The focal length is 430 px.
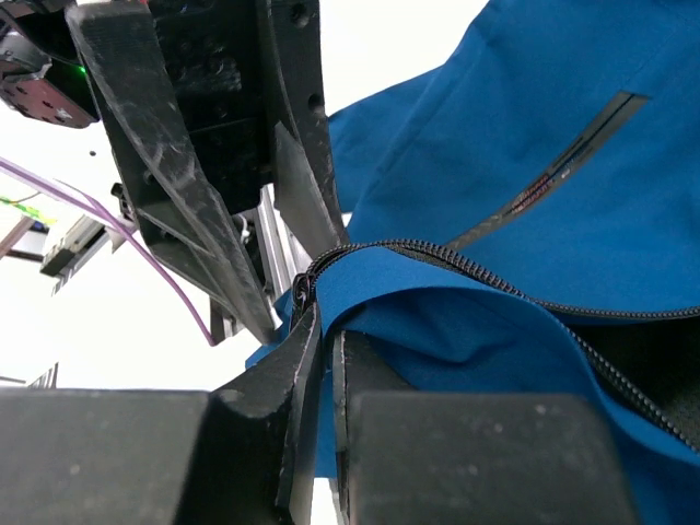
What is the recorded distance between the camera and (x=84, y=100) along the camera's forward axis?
0.239m

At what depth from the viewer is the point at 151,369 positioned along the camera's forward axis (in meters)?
0.533

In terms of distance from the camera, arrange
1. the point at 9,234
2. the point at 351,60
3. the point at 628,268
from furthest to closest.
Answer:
the point at 9,234, the point at 351,60, the point at 628,268

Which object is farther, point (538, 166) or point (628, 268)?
point (538, 166)

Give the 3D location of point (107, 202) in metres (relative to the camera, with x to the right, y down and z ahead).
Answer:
(-0.234, -0.064, 0.409)

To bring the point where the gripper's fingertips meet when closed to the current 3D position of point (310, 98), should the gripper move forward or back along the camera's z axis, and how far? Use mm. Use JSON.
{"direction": "forward", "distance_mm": 23}

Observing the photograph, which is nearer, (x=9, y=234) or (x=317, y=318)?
(x=317, y=318)

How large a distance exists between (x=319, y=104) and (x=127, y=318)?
58.1 cm

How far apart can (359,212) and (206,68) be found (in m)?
0.204

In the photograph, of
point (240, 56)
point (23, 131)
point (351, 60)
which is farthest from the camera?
point (351, 60)

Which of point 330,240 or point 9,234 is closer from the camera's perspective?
point 330,240

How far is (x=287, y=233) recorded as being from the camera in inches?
19.17

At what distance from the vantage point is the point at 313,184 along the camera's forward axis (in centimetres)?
17.3

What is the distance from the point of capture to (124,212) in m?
0.419

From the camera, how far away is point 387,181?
13.53 inches

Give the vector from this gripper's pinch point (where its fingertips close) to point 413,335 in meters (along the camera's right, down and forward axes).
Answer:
(0.026, 0.004, -0.018)

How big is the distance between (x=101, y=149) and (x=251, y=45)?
0.988 feet

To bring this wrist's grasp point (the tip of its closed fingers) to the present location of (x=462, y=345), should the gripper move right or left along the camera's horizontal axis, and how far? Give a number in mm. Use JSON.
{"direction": "right", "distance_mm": 42}

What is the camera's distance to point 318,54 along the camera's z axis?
0.552ft

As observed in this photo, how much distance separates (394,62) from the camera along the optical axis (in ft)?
1.610

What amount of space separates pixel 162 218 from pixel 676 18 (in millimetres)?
288

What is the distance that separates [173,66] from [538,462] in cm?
17.3

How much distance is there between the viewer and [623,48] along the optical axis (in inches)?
9.66

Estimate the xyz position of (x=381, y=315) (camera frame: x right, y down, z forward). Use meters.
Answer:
(0.009, 0.014, 0.128)

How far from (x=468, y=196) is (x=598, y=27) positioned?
124mm

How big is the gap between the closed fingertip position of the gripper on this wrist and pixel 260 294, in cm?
3.0

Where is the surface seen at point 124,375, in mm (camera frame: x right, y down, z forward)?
(-303, 143, 570)
